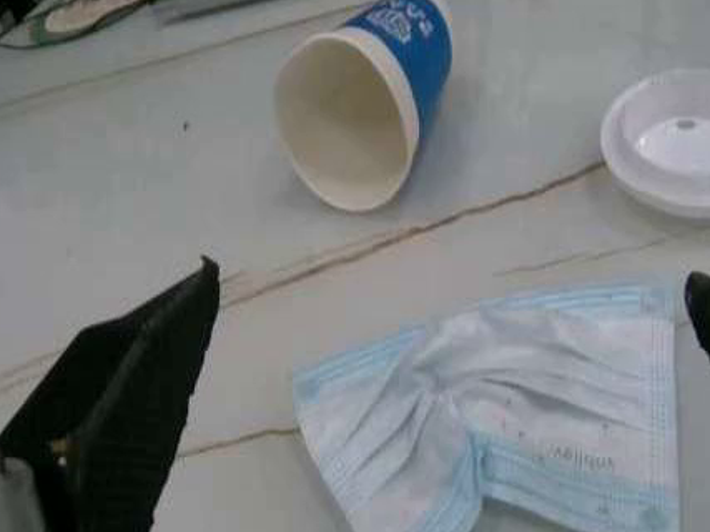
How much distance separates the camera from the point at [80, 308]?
Its depth is about 364mm.
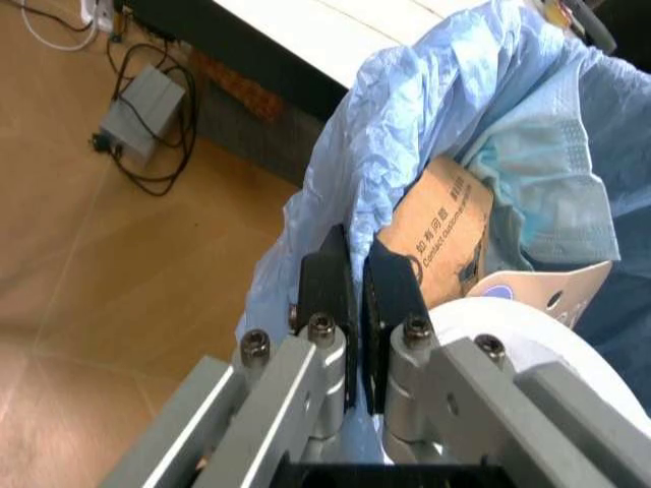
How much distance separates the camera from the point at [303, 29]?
Its depth is about 246mm.
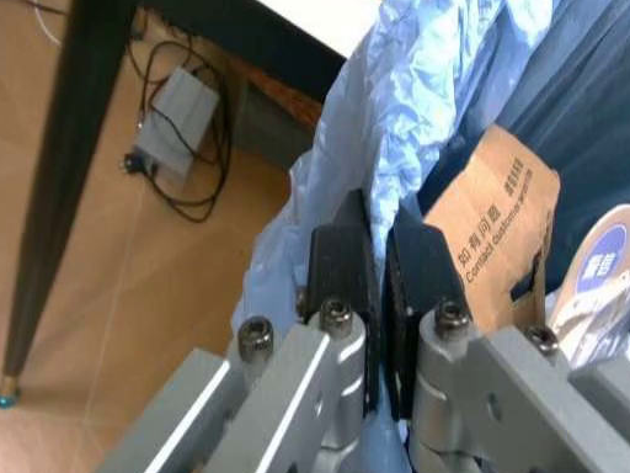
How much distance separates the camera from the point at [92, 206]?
Its depth is about 903mm.
